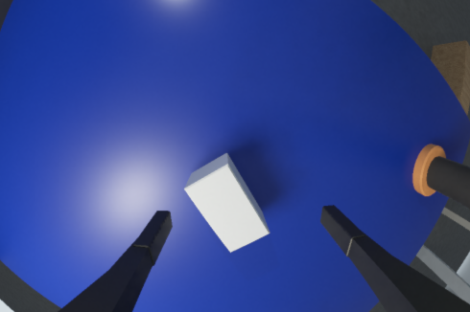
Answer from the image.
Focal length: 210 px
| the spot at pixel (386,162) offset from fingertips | Right by 0.215 m, then up by 0.007 m, then forward by 0.127 m. |
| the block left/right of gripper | Left. |
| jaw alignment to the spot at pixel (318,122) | Right by 0.094 m, then up by 0.056 m. |
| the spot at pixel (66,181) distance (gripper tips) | 0.271 m. |
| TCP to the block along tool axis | 0.069 m. |
